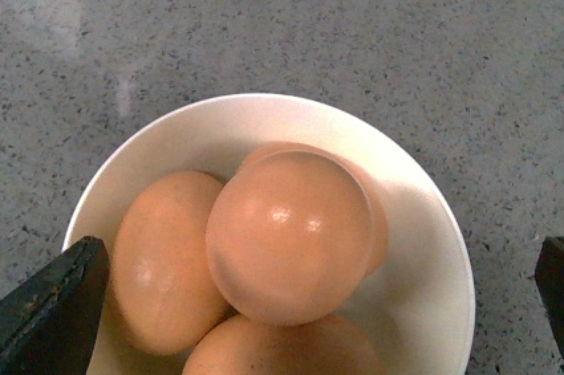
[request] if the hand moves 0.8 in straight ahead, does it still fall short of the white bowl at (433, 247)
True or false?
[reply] True
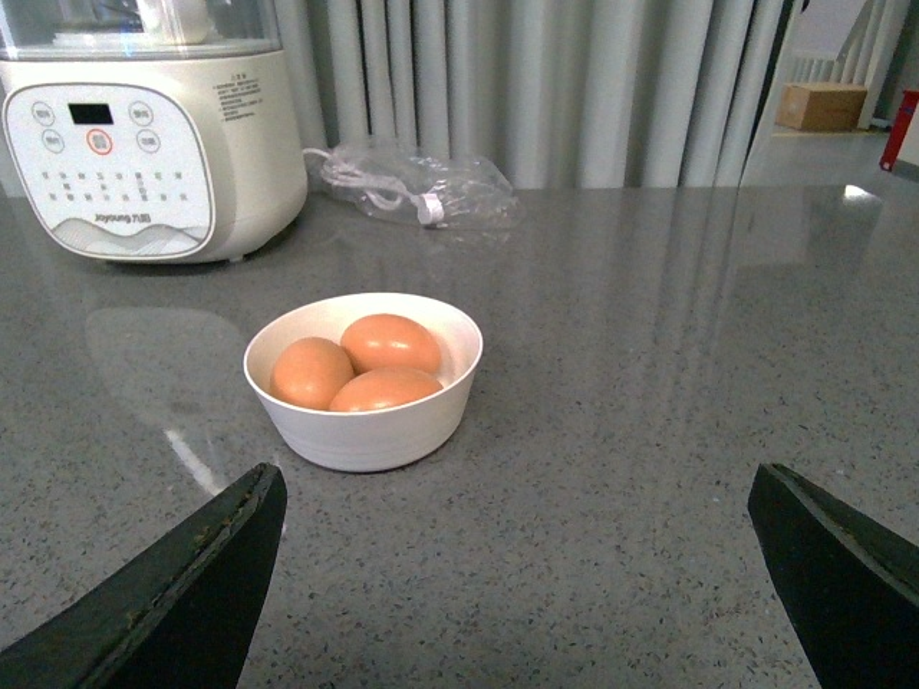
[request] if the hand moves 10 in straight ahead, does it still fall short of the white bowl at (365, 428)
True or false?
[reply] False
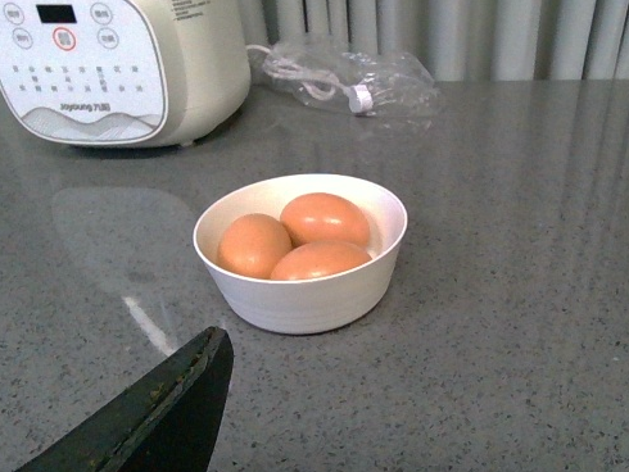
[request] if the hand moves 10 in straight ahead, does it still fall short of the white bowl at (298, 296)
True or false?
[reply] False
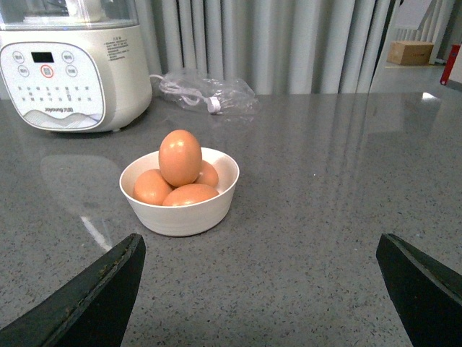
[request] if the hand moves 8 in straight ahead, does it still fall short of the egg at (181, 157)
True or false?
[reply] False
